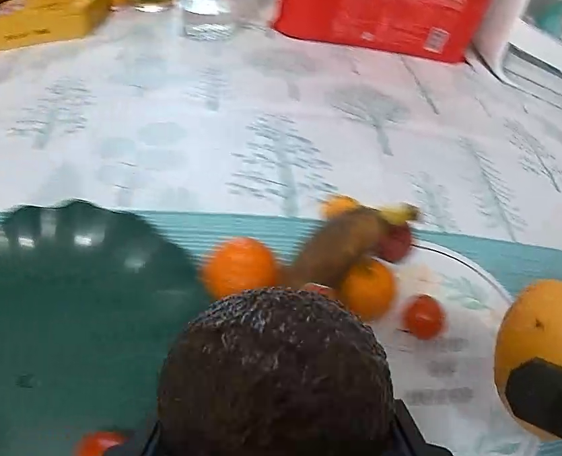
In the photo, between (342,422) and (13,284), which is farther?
(13,284)

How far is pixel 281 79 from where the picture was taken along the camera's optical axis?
44.1 centimetres

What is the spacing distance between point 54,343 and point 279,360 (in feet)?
0.643

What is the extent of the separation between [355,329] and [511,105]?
564 mm

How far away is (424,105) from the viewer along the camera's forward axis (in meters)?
0.457

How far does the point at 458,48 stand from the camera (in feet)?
1.744

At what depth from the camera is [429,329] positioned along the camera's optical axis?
0.251 metres

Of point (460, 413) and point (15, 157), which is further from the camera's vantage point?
point (15, 157)

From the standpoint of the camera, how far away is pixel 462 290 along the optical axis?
293 millimetres

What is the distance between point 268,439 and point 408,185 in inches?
12.35

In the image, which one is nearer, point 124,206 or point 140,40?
point 124,206

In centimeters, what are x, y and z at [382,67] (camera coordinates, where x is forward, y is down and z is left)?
(50.1, -21.3, -13.0)

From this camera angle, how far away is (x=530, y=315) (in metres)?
0.109

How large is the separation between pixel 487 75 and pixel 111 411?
65.3 cm

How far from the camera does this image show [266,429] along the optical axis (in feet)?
0.257

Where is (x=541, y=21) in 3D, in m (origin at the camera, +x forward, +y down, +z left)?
(0.494, -0.344, -0.397)

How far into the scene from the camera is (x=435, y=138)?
41.5 centimetres

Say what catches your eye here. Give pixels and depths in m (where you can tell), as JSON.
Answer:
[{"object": "banana", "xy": [336, 252], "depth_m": 0.237}, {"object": "desk", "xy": [275, 131], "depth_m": 0.377}, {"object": "clear round plate", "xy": [490, 286]}, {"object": "tomato", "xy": [423, 316], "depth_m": 0.251}]
